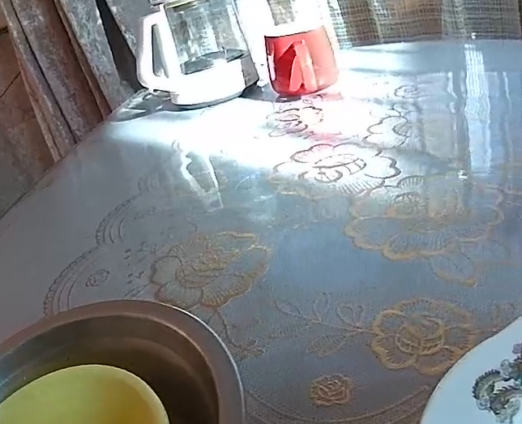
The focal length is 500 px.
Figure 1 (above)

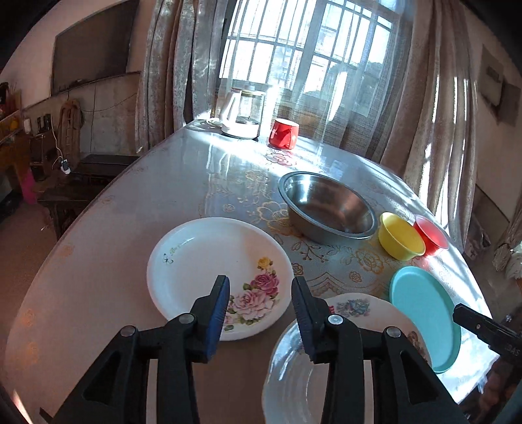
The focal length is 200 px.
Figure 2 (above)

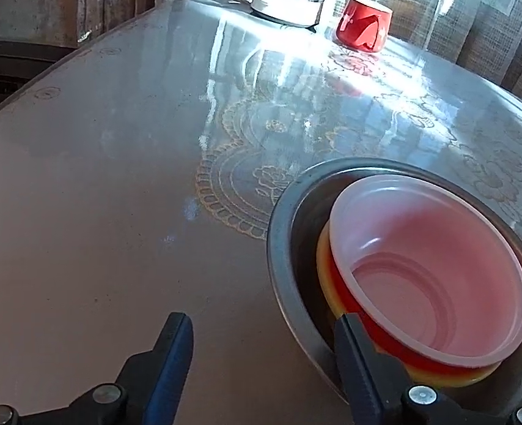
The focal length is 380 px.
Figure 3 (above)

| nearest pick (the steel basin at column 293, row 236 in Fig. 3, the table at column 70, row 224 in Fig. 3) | the steel basin |
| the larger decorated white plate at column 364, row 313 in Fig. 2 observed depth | 182 mm |
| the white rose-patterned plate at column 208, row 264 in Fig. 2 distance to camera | 223 mm |
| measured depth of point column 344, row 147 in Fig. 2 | 1061 mm |
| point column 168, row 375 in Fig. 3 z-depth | 86 mm |
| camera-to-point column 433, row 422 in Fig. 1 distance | 144 mm |
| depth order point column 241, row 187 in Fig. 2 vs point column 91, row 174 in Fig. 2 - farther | point column 91, row 174 in Fig. 2 |
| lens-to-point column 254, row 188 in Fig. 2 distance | 381 mm |
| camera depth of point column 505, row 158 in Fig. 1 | 388 mm |
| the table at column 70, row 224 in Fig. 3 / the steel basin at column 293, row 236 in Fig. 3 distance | 130 mm |
